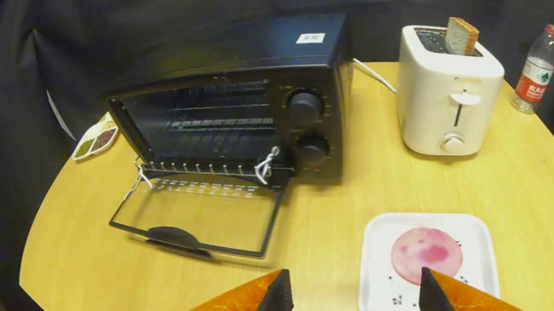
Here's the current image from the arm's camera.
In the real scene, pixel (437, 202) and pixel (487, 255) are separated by 4 inches, point to point.
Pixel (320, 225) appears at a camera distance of 12 inches.
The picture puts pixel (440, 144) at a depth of 13 inches.
